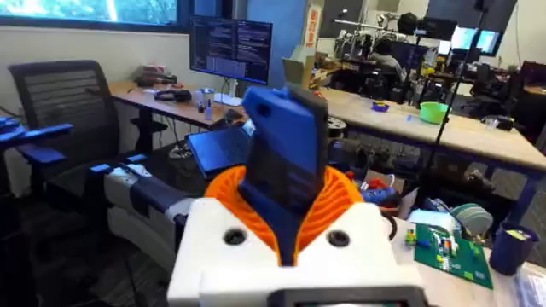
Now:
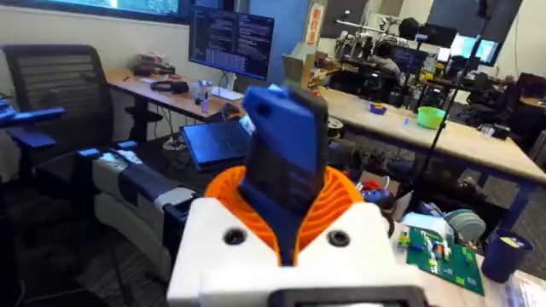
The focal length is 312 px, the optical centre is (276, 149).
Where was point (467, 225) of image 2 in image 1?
[475, 219]
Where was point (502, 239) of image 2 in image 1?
[508, 232]
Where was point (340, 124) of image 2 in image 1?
[343, 124]
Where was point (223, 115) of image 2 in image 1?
[226, 121]
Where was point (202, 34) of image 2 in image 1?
[202, 42]
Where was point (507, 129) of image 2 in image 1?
[511, 119]
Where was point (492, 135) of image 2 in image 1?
[497, 126]
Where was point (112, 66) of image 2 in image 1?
[115, 79]
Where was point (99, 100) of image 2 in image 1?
[104, 113]
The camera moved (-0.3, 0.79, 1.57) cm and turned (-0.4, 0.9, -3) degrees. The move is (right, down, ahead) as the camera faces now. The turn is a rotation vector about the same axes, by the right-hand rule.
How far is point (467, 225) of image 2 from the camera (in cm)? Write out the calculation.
Same point in image 1: (475, 219)
Lens distortion: small
Corrected for the turn = (475, 219) rotated by (0.4, -0.9, 3) degrees = (464, 226)
Disparity in x = 464 - 467 = -3 px, too small to triangulate
Depth ~ 97.0 cm
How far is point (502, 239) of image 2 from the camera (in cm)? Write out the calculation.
Same point in image 1: (508, 232)
Lens distortion: small
Corrected for the turn = (508, 232) rotated by (0.4, -0.9, 3) degrees = (496, 240)
Disparity in x = 496 - 502 = -6 px, too small to triangulate
Depth ~ 66.6 cm
